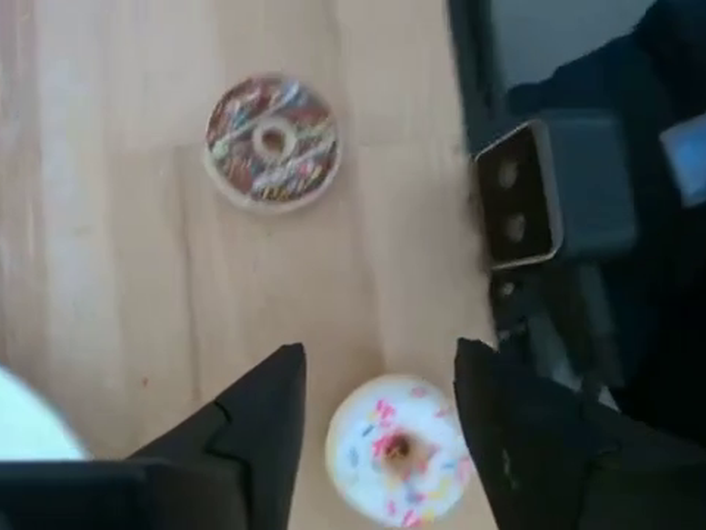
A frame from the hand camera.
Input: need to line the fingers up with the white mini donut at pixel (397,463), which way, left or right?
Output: right
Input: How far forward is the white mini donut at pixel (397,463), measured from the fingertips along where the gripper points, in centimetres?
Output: roughly 3 cm
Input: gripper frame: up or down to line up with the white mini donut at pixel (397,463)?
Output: down
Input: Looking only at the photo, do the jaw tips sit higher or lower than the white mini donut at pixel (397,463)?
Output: higher
